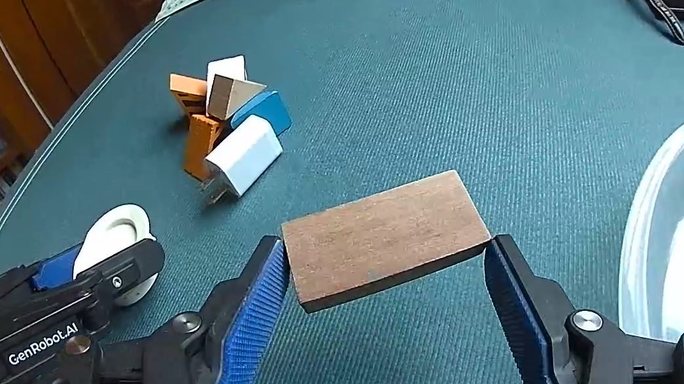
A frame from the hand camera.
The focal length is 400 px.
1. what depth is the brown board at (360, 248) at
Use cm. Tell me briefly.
Approximately 11.4 cm.
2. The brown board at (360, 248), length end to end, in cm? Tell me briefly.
Roughly 5.9 cm.
